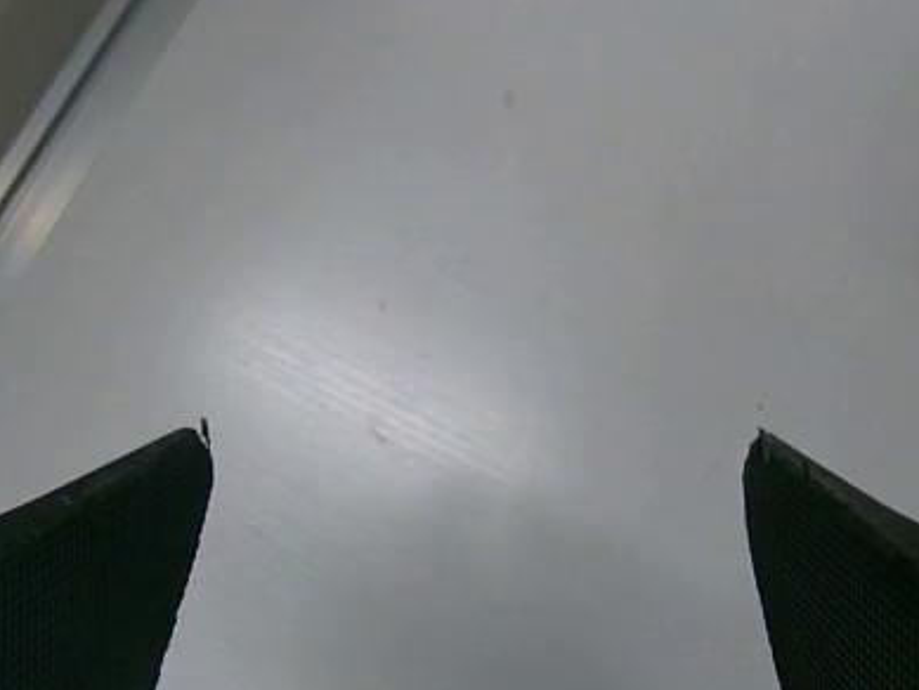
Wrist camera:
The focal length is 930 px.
how far left or right do the fingers have to go to be in line with the metal rail located at (36, 159)
Measure in cm. -> 21.7 left
